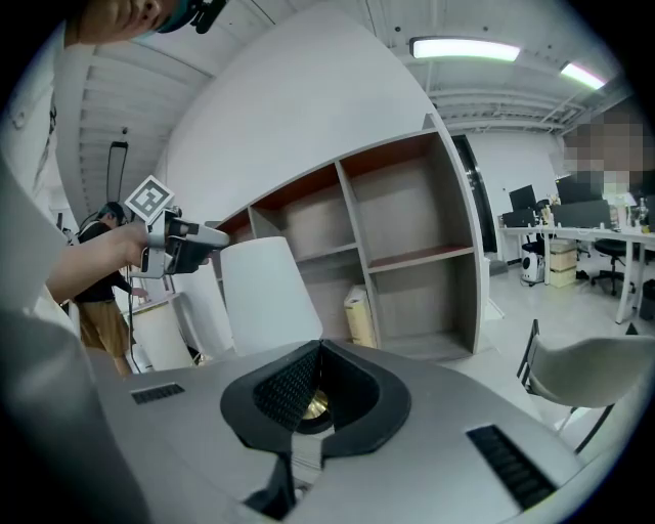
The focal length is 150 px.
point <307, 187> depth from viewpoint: 46 cm
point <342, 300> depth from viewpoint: 54 cm
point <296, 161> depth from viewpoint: 52 cm
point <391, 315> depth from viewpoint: 48 cm
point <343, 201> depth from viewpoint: 48 cm
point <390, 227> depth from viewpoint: 44 cm
